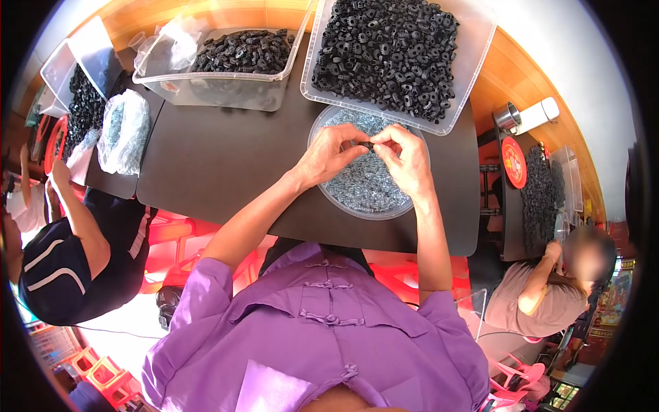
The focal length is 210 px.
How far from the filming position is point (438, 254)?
0.29m

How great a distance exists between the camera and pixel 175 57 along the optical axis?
14.04 inches

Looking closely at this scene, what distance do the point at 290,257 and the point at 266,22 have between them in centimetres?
63.2

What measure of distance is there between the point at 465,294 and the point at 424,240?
720 millimetres

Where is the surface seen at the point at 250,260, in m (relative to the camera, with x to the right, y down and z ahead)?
(-0.349, 0.318, 0.966)

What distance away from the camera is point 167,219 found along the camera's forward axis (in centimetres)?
90.2

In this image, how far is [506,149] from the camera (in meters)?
0.48

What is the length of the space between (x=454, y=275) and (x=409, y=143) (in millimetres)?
1063

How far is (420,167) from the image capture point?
0.844 ft

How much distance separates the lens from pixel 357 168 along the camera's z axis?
36.9 cm

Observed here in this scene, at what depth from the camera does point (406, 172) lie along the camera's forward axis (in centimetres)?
26.5

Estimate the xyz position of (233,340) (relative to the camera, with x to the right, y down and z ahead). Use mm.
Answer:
(-91, 150, 168)

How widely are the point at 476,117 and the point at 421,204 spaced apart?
0.64 metres

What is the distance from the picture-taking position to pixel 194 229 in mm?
1028

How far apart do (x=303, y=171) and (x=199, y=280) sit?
8.40 inches

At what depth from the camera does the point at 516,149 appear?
0.48 metres

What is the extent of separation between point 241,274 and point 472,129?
100.8 cm

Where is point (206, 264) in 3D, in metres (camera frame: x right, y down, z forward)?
(-0.167, 0.099, 0.263)
